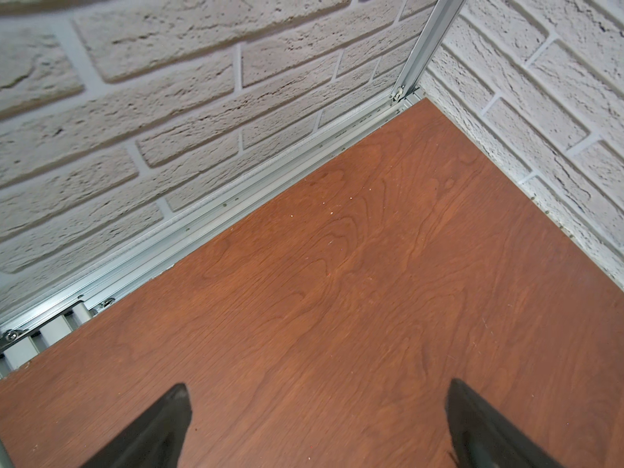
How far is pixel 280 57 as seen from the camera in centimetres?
27.7

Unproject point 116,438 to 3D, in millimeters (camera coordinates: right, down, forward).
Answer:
(-47, 46, 63)

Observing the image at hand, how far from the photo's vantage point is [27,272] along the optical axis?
267 millimetres

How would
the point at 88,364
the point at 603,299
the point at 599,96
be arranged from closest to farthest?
the point at 88,364 < the point at 599,96 < the point at 603,299

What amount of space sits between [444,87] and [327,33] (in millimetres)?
320

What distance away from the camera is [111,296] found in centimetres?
30.2

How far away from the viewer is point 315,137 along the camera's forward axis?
1.514 feet

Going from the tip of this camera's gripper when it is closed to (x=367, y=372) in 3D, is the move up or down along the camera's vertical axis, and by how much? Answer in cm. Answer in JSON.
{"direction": "down", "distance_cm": 9.7}

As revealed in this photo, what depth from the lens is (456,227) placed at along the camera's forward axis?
1.310 feet

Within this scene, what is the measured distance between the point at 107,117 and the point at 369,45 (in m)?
0.336

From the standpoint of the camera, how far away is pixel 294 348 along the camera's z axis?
0.956 ft

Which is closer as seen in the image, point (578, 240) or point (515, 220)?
point (515, 220)

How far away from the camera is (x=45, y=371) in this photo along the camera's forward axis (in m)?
0.247

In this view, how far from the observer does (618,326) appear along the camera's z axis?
1.276 feet

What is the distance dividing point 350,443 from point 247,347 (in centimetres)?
14.2

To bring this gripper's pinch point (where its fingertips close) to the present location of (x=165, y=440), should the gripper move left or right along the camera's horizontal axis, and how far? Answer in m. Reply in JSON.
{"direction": "left", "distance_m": 0.044}

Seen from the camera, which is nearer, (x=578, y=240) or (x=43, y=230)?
(x=43, y=230)

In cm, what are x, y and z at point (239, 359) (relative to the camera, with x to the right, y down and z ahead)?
(-7.6, 12.4, 27.8)

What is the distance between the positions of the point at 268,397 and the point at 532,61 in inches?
22.39

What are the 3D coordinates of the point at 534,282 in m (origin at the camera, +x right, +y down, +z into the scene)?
(0.343, 0.070, 0.390)

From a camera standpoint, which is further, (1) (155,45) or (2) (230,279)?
(2) (230,279)

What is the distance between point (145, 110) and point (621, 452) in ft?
2.125

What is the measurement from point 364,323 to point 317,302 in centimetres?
6.2

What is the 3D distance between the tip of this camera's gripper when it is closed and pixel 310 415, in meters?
0.215

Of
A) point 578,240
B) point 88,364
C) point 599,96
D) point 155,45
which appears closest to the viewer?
point 155,45

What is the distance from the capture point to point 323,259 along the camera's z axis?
1.106 feet

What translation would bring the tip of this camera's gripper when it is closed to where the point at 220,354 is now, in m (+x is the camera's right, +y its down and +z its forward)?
(-0.098, 0.066, 0.182)
